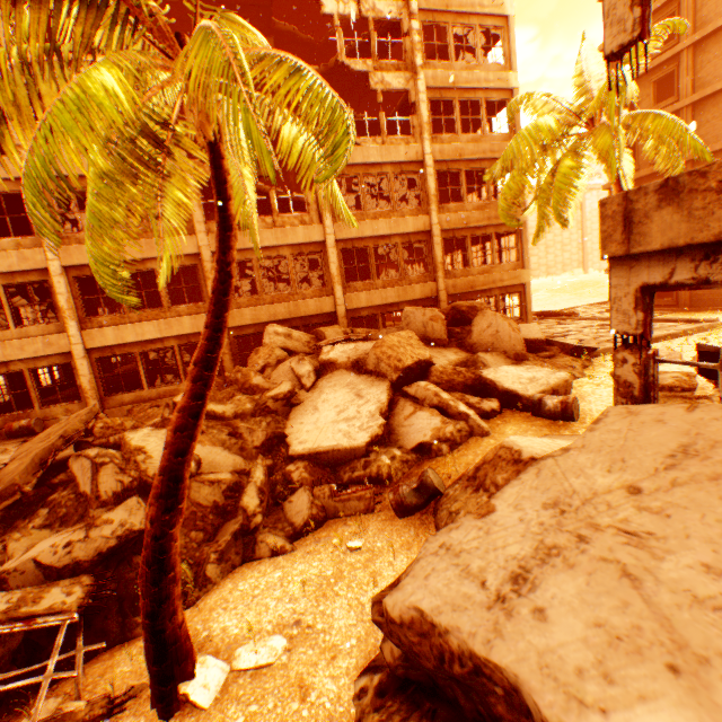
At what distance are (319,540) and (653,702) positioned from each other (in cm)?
522

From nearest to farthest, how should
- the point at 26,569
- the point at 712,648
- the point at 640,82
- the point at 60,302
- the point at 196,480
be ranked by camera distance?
the point at 712,648 → the point at 26,569 → the point at 196,480 → the point at 60,302 → the point at 640,82

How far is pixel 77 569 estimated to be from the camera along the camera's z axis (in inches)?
194

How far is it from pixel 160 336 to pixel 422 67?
52.2 ft

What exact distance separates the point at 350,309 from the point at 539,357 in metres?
7.91

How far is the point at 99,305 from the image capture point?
91.9 feet

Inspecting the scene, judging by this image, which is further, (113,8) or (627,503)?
(113,8)

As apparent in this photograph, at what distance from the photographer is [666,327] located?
1599cm

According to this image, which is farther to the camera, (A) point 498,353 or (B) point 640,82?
(B) point 640,82

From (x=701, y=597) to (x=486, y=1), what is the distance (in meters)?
22.7

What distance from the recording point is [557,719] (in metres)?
1.68

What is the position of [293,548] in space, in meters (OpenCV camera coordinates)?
(-1.12, 3.13, 6.01)

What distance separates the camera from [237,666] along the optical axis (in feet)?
12.2

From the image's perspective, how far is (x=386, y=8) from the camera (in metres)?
15.0

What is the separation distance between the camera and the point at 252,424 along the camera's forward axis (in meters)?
9.28

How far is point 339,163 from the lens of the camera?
11.7 ft

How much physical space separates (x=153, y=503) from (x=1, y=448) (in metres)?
12.4

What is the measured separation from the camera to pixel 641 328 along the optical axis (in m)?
4.09

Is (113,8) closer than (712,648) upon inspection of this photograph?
No

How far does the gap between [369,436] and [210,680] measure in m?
4.95

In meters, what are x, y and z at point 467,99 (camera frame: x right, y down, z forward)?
(4.90, -11.99, 16.58)

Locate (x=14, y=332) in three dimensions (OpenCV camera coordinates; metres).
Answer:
(-12.29, -1.02, 12.79)

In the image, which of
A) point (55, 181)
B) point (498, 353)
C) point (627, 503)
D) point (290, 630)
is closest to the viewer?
point (627, 503)
